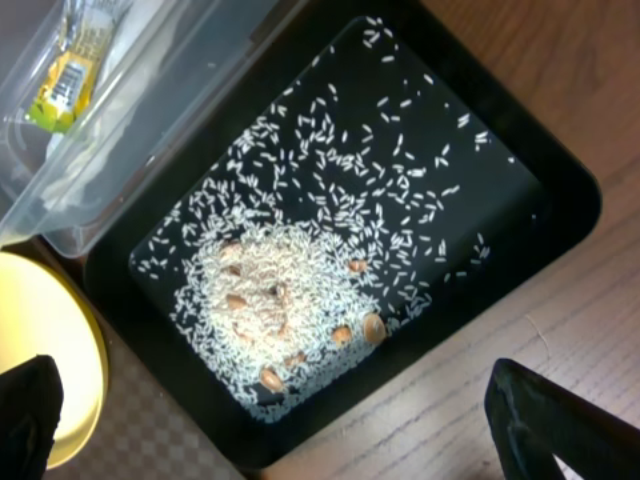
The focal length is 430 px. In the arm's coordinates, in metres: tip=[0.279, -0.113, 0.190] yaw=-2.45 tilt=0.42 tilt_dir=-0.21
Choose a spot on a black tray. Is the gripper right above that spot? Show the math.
Black tray: pixel (555, 208)
Where the gripper would land: (349, 261)
Error right in the picture ~ 0.117 m
Error up in the picture ~ 0.036 m
Picture right, in the arm's axes = (cos(yaw), sin(yaw)) = (cos(-2.45), sin(-2.45)) = (-0.770, -0.638)
Picture up, in the arm's axes = (-sin(yaw), cos(yaw)) = (0.638, -0.770)
Move = error right * picture right + error up * picture up = 0.117 * (-0.770, -0.638) + 0.036 * (0.638, -0.770) = (-0.067, -0.102) m
New position = tip + move = (0.279, -0.113) + (-0.067, -0.102) = (0.212, -0.215) m
Distance to move = sqrt((-0.067)**2 + (-0.102)**2) = 0.122 m
Lined up (within 0.02 m)? 0.122 >= 0.02, so no
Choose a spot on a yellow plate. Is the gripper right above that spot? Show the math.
Yellow plate: pixel (3, 315)
Where the gripper would land: (349, 261)
Error right in the picture ~ -0.289 m
Error up in the picture ~ -0.059 m
Picture right, in the arm's axes = (cos(yaw), sin(yaw)) = (cos(-2.45), sin(-2.45)) = (-0.770, -0.638)
Picture up, in the arm's axes = (-sin(yaw), cos(yaw)) = (0.638, -0.770)
Move = error right * picture right + error up * picture up = -0.289 * (-0.770, -0.638) + (-0.059) * (0.638, -0.770) = (0.185, 0.230) m
New position = tip + move = (0.279, -0.113) + (0.185, 0.230) = (0.464, 0.117) m
Distance to move = sqrt(0.185**2 + 0.230**2) = 0.295 m
Lined up (within 0.02 m)? 0.295 >= 0.02, so no
